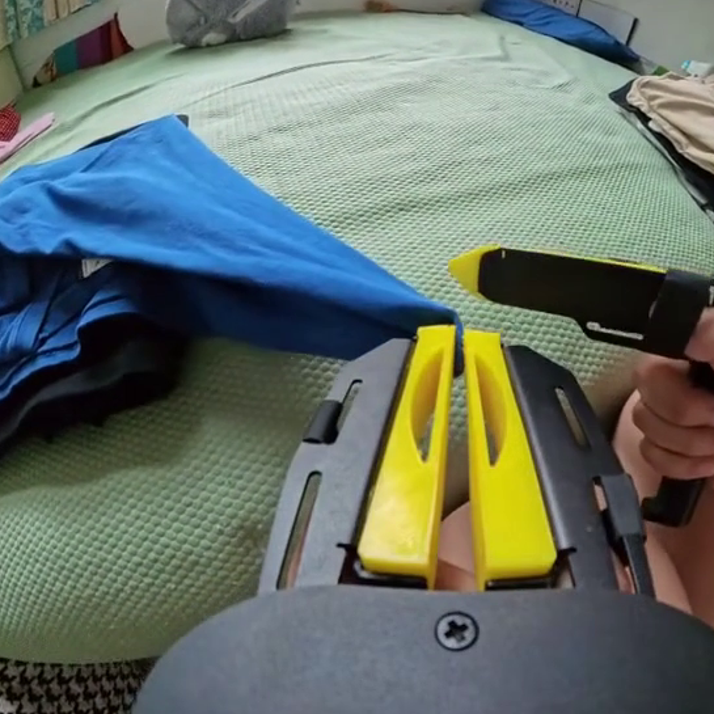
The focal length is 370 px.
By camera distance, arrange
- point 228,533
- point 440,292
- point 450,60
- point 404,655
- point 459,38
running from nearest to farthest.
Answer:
1. point 404,655
2. point 228,533
3. point 440,292
4. point 450,60
5. point 459,38

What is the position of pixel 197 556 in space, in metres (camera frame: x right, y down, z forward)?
(-0.119, 0.134, 0.230)

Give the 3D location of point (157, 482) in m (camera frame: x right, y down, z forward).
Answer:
(-0.149, 0.088, 0.247)

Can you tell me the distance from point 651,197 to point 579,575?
52.8cm

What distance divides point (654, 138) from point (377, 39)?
2.683 feet

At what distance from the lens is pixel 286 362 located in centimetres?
28.3

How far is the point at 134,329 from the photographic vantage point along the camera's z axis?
248mm

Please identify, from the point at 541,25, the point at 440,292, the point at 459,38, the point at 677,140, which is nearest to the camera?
the point at 440,292

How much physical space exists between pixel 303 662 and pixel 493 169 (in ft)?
1.55

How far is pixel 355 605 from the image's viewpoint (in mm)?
53

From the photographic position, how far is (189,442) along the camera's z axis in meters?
0.26

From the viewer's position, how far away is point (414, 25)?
38.38 inches

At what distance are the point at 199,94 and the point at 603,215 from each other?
0.73 metres

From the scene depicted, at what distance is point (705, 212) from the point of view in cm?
33.7

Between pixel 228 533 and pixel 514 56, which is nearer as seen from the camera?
pixel 228 533

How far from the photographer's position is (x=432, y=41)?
815 mm

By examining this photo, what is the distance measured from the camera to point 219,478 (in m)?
0.25

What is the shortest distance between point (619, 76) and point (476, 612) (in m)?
1.36

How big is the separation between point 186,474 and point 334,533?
0.22m

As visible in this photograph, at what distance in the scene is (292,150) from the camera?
16.98 inches

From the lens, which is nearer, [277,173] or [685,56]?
[277,173]

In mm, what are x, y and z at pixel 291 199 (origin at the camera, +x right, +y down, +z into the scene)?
(-75, -163, 375)
